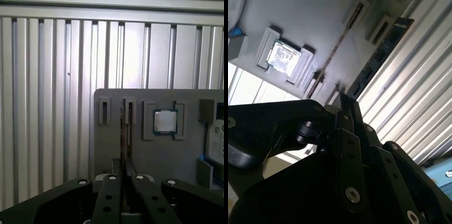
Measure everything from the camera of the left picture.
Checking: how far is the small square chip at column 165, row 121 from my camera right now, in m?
About 0.267 meters.
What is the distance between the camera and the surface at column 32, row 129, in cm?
28.2 centimeters or so.
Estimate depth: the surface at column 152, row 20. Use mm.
Roughly 274 millimeters.
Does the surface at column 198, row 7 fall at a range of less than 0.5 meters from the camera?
yep
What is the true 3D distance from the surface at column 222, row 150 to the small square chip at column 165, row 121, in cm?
It's about 8.2 centimeters.
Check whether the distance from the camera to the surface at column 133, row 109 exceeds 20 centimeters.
yep
